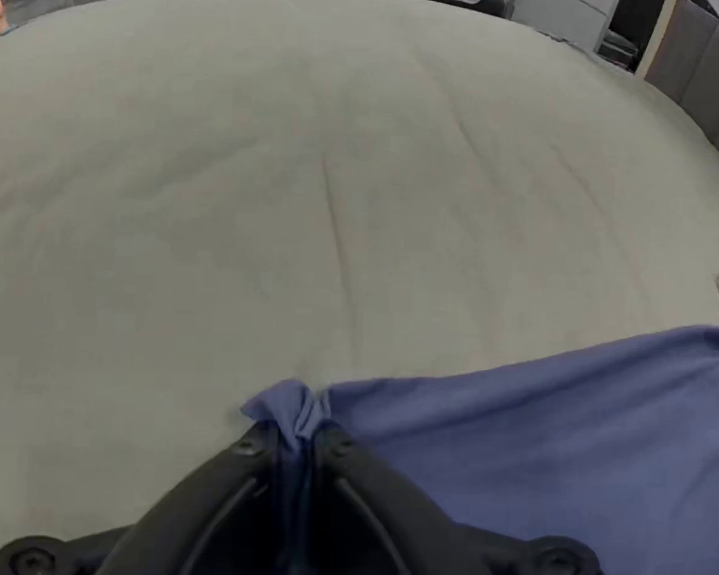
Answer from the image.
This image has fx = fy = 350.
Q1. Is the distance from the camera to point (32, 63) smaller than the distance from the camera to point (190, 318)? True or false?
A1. False.

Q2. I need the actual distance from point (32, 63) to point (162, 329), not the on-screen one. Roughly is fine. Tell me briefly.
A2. In the real scene, point (32, 63) and point (162, 329) are separated by 45cm, point to point.

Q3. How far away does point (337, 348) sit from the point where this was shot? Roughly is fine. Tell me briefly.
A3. The estimated depth of point (337, 348) from the camera is 13cm.

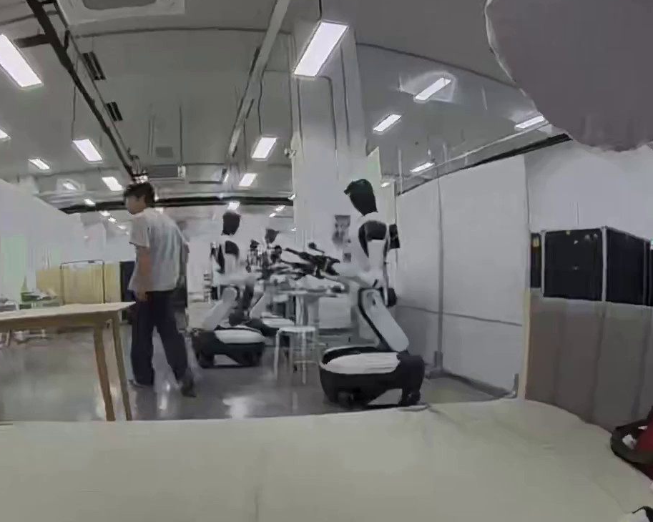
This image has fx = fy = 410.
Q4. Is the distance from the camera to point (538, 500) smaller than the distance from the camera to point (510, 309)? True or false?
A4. True.

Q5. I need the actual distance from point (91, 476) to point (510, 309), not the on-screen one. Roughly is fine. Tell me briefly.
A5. In the real scene, point (91, 476) and point (510, 309) are separated by 285cm, point to point.

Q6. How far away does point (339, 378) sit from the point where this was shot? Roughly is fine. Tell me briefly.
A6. The estimated depth of point (339, 378) from the camera is 253cm.

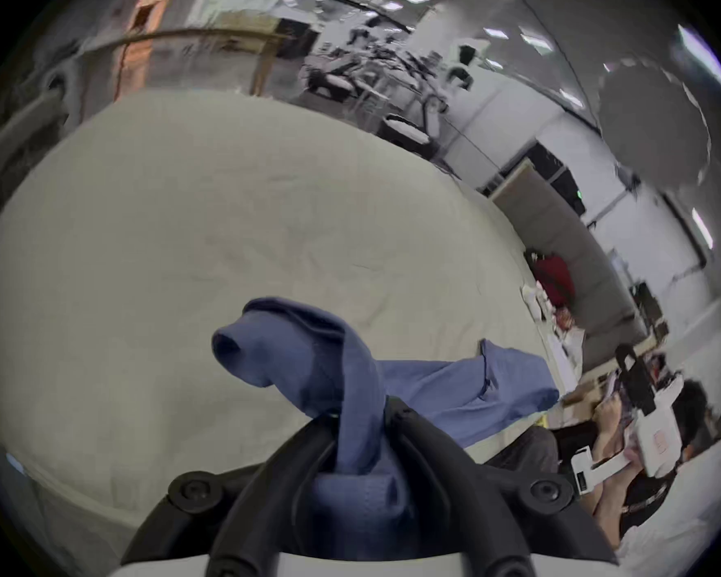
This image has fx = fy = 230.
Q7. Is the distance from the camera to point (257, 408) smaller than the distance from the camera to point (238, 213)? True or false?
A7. True.

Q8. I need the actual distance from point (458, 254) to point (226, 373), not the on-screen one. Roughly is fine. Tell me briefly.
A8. In the real scene, point (458, 254) and point (226, 373) are separated by 56cm, point to point.

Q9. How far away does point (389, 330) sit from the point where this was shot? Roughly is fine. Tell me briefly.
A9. The estimated depth of point (389, 330) from the camera is 32cm.

